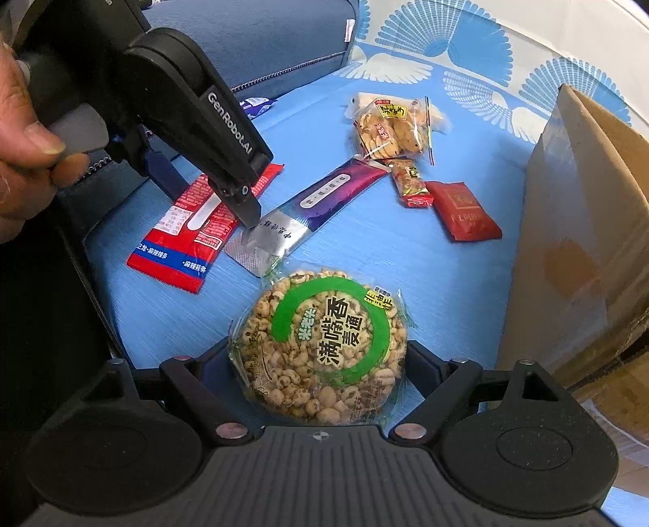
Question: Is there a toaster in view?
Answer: no

Question: Which has the larger depth value, the spot at pixel (122, 376) or the spot at pixel (200, 92)?
Answer: the spot at pixel (200, 92)

Question: how far between the spot at pixel (549, 388) and the round puffed-grain cake near (321, 345)
[inches] Roughly is fine. Not visible? Then just say not visible.
Answer: 3 inches

